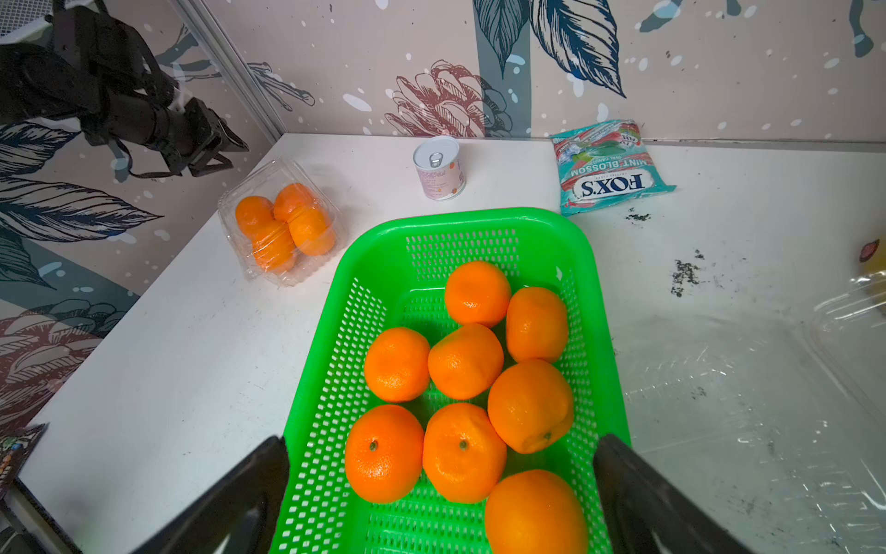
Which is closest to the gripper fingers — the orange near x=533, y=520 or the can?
orange
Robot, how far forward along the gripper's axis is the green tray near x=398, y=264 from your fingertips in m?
0.289
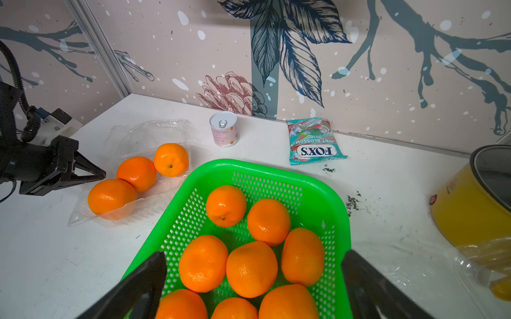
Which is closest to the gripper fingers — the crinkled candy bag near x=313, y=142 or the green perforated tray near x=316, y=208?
green perforated tray
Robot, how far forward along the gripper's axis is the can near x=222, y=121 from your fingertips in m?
0.408
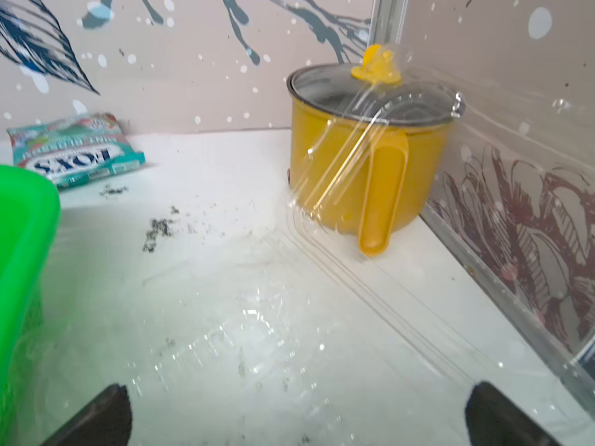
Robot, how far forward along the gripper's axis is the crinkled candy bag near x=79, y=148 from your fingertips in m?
0.314
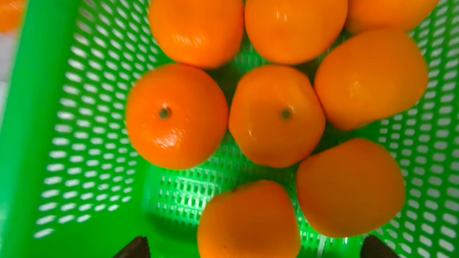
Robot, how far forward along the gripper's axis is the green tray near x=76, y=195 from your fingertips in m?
0.044
